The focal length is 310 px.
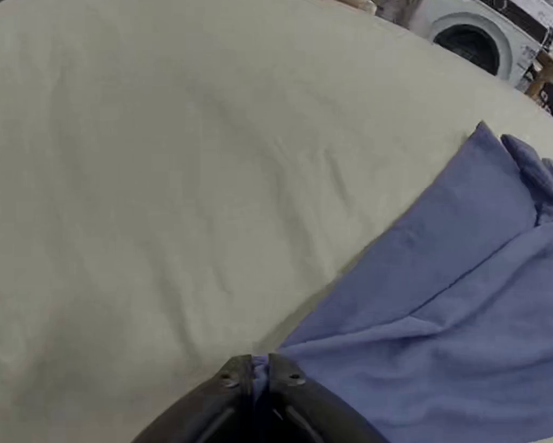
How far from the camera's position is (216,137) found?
0.233m

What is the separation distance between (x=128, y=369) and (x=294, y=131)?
222mm

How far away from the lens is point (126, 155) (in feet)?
0.663

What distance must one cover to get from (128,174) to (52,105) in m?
0.125

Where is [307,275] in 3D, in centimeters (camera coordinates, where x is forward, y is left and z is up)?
(18.3, -1.9, -3.3)

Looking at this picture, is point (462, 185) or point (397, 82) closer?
point (462, 185)

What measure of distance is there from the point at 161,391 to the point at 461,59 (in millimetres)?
1016

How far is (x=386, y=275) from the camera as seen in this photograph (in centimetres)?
19.5

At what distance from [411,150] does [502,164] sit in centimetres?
14.6

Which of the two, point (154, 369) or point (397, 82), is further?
point (397, 82)

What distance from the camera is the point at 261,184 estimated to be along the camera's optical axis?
0.707 feet

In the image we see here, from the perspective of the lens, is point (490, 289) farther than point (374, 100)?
No

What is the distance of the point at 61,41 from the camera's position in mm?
283

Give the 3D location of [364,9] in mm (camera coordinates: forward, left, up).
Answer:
(1264, -458, 1053)

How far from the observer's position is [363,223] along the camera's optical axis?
0.716ft

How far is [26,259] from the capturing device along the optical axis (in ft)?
0.464

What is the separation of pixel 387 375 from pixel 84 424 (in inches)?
5.86

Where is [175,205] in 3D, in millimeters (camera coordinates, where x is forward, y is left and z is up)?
(189, 65, 10)

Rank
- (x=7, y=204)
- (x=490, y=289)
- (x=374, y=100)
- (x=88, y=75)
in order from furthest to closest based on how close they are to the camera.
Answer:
(x=374, y=100), (x=88, y=75), (x=490, y=289), (x=7, y=204)

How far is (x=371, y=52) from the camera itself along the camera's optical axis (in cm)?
46.7

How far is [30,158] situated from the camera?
179 millimetres

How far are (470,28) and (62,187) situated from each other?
150.3 centimetres

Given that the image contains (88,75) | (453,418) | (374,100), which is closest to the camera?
(453,418)
